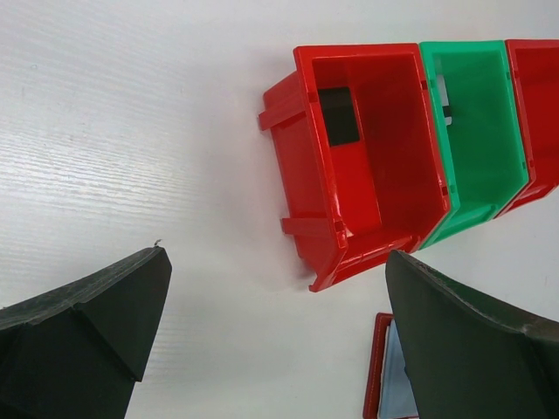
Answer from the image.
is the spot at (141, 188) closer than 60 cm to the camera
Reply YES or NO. YES
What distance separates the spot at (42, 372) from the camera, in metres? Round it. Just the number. 0.08
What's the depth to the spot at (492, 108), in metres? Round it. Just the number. 0.37
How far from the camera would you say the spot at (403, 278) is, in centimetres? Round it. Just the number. 12
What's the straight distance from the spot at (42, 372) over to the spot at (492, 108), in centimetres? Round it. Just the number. 42
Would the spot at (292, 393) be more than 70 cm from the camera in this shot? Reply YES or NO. NO
